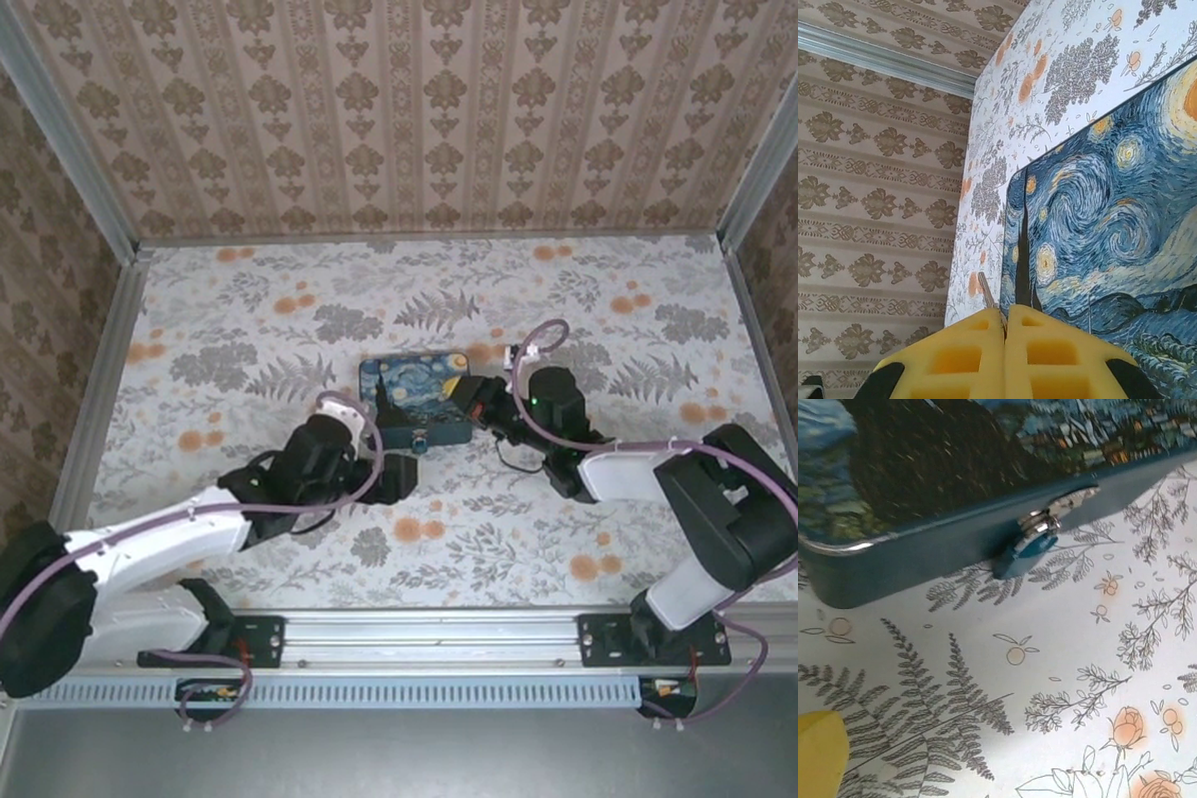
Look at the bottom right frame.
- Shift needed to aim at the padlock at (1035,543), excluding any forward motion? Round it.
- 1 cm left, then 1 cm up
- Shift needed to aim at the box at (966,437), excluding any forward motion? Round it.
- 2 cm left, then 6 cm up
